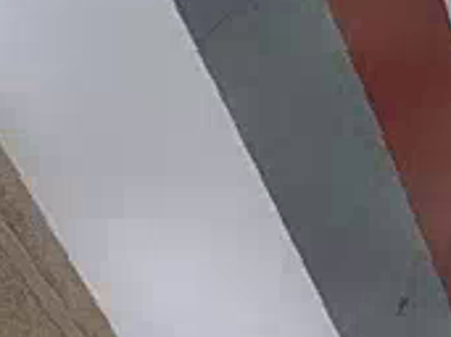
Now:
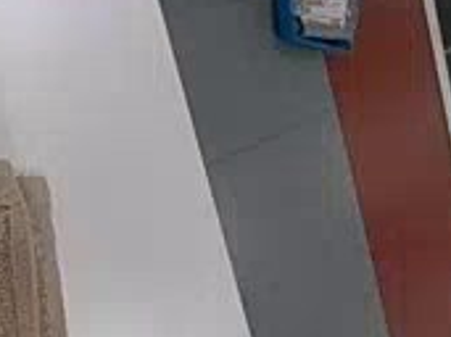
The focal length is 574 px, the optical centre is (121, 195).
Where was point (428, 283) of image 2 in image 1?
[428, 112]
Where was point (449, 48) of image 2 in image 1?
out of view
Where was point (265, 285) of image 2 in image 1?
[270, 147]
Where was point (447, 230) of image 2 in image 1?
[439, 56]
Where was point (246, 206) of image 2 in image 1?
[237, 74]
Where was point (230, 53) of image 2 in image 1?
out of view
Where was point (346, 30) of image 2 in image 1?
out of view
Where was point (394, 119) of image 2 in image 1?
out of view
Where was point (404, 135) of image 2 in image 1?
out of view
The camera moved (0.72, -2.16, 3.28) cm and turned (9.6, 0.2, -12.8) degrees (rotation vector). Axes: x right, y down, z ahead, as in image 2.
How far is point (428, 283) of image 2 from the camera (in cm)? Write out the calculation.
Same point in image 1: (428, 112)
Lens distortion: small
With the camera's turn undone = (428, 112) rotated by (-9.6, -0.2, 12.8) degrees = (425, 278)
Parallax in y = 278 - 283 = -5 px, too small to triangulate
Estimated depth ≈ 230.7 cm
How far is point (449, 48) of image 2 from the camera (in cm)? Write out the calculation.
Same point in image 1: out of view, so can't triangulate
Estimated depth ≈ 256.2 cm
